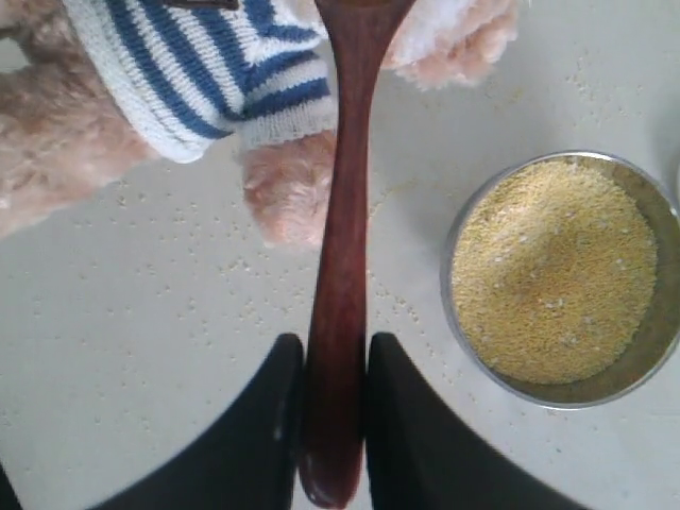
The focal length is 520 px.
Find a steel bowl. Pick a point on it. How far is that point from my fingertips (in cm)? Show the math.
Where the fingertips would meet: at (335, 371), depth: about 12.0 cm
Steel bowl: at (655, 340), depth: about 30.1 cm
Forward = object depth - fingertip depth = 30.1 - 12.0 = 18.1 cm
Right of the fingertips: about 18.1 cm
Down from the fingertips: about 2.9 cm
Distance = sqrt(forward^2 + right^2 + down^2) = sqrt(18.1^2 + 18.1^2 + 2.9^2) = 25.8 cm
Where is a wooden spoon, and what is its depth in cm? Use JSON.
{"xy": [362, 27], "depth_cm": 12.5}
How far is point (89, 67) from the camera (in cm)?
18.7
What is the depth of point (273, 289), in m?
0.33
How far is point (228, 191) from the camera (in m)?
0.33
